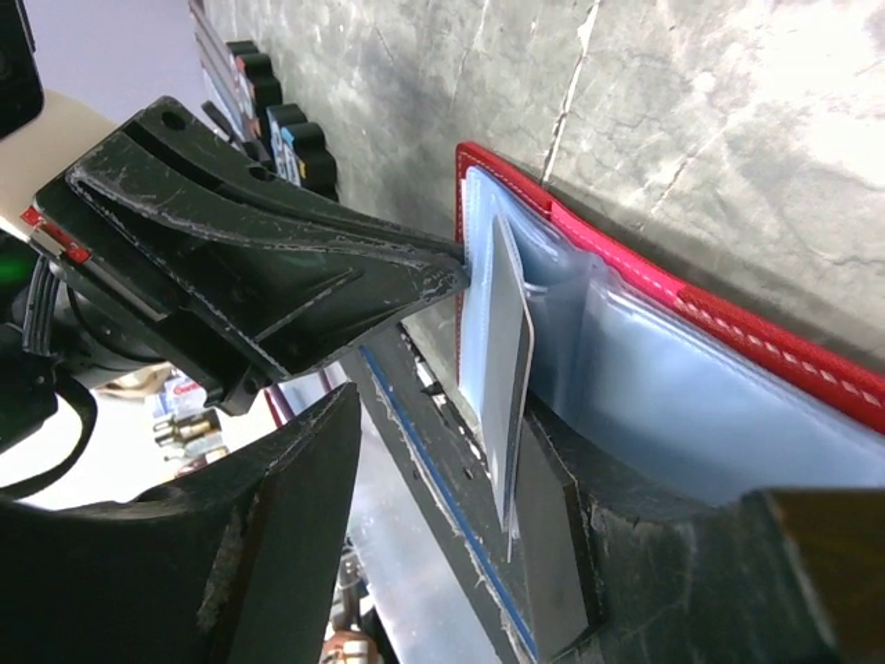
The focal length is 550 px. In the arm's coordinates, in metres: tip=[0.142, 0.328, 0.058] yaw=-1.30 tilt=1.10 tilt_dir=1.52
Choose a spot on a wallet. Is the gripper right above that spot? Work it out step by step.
Wallet: pixel (699, 393)
Where the gripper would land: (497, 374)
Gap right in the image ≈ 0.052 m
Gap up in the image ≈ 0.028 m, ignoring height (the point only appears below the landing spot because of the viewpoint)
Image right, in the arm's axes = (cos(yaw), sin(yaw)) = (cos(-1.30), sin(-1.30)) = (0.267, -0.964)
Image up, in the arm's axes = (-sin(yaw), cos(yaw)) = (0.964, 0.267)
Move = gap right × image right + gap up × image up = 0.052 × (0.267, -0.964) + 0.028 × (0.964, 0.267) = (0.041, -0.043) m
New position = tip + move = (0.142, 0.328) + (0.041, -0.043) = (0.183, 0.285) m
Length of the move = √(0.041² + (-0.043)²) = 0.059 m
Lined up (within 0.02 m)? 0.059 ≥ 0.02, so no
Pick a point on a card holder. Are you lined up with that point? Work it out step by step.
Card holder: pixel (631, 374)
Where the gripper would land: (497, 374)
Gap right in the image ≈ 0.036 m
Gap up in the image ≈ 0.022 m
Image right, in the arm's axes = (cos(yaw), sin(yaw)) = (cos(-1.30), sin(-1.30)) = (0.267, -0.964)
Image up, in the arm's axes = (-sin(yaw), cos(yaw)) = (0.964, 0.267)
Move = gap right × image right + gap up × image up = 0.036 × (0.267, -0.964) + 0.022 × (0.964, 0.267) = (0.031, -0.029) m
New position = tip + move = (0.142, 0.328) + (0.031, -0.029) = (0.173, 0.299) m
Length of the move = √(0.031² + (-0.029)²) = 0.042 m
Lined up (within 0.02 m)? 0.042 ≥ 0.02, so no
